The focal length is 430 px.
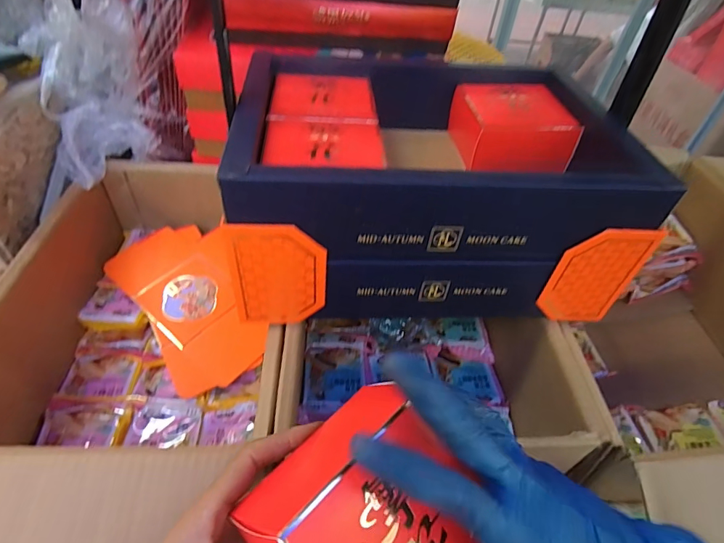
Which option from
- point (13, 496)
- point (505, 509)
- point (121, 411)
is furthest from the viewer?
point (121, 411)

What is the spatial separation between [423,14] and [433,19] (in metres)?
0.013

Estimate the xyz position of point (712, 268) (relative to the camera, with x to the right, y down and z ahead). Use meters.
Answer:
(0.491, -0.004, 0.598)

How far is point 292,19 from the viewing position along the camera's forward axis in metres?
0.491

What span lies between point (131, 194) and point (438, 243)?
1.558ft

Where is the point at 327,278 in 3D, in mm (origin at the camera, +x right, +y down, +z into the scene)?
(-31, 6, 377)

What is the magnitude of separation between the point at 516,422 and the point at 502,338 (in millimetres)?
102

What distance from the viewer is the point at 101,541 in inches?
11.37

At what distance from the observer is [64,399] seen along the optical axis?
494 millimetres

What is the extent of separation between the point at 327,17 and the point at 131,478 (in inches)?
19.96

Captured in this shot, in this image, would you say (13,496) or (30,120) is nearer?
(13,496)

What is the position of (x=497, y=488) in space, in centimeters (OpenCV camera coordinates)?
(6.1, 9.8, 19.2)

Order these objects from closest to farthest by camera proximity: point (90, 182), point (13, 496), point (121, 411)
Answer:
point (13, 496), point (121, 411), point (90, 182)

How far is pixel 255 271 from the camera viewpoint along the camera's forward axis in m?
0.365

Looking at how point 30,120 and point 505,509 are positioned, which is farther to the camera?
point 30,120

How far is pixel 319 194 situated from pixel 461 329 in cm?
36.0

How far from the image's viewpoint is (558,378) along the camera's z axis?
0.416 metres

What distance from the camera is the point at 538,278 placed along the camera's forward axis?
1.327ft

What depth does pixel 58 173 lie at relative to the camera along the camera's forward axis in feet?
1.830

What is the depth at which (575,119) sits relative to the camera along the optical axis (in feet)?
1.444

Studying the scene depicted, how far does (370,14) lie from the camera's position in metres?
0.515

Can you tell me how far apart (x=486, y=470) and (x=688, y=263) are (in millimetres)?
608

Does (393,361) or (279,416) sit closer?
(393,361)
